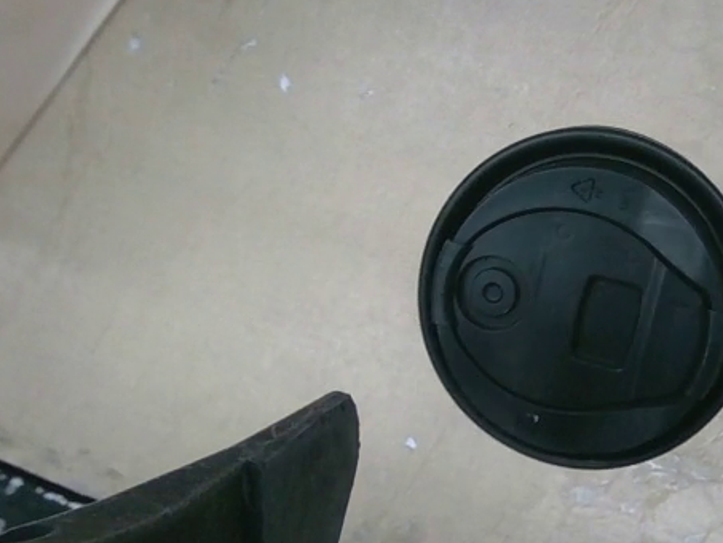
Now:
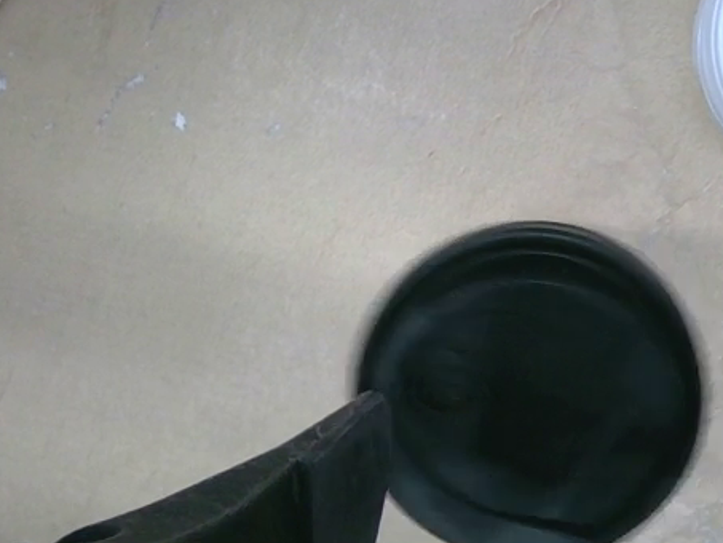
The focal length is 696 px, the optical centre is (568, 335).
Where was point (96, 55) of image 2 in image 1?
[217, 20]
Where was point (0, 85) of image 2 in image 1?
[134, 45]
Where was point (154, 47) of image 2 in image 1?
[268, 14]
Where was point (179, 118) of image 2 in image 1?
[284, 81]
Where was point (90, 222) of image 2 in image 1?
[197, 174]
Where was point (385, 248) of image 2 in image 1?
hidden
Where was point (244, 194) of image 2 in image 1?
[336, 154]
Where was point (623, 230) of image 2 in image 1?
hidden
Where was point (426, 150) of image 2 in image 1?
[507, 121]
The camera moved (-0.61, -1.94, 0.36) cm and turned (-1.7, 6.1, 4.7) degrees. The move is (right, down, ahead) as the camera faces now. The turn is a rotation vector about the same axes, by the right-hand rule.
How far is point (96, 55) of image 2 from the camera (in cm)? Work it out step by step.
Same point in image 1: (217, 20)
Lens distortion: too large to triangulate
Depth ≈ 26.4 cm
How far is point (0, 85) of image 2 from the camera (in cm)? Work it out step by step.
Same point in image 1: (134, 45)
Lens distortion: too large to triangulate
Depth ≈ 26.8 cm
